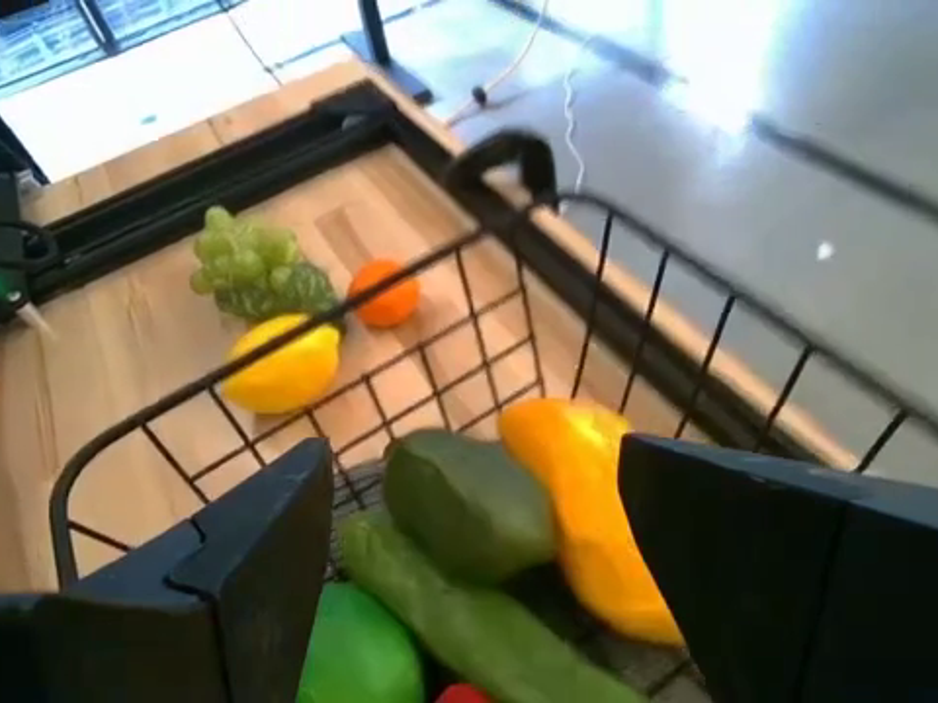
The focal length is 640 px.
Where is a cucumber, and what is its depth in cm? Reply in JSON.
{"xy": [483, 635], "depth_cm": 23.4}
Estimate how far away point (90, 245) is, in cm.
49.3
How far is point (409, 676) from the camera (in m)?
0.22
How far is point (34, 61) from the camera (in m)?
3.03
